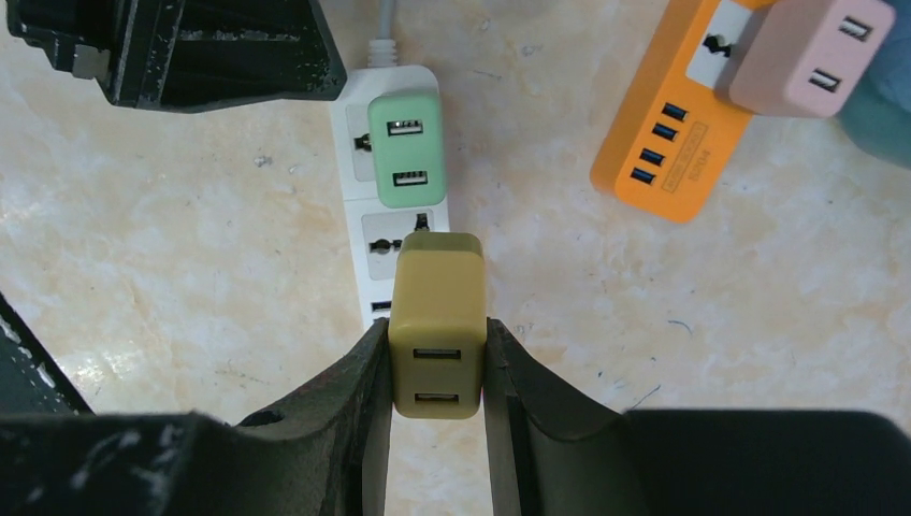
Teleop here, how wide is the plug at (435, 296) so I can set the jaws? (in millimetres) 25 millimetres
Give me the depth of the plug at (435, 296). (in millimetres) 125 millimetres
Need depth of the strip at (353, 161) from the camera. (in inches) 8.3 inches
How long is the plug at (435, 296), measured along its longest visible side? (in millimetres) 55 millimetres
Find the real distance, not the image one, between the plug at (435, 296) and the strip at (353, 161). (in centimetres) 10.8 centimetres
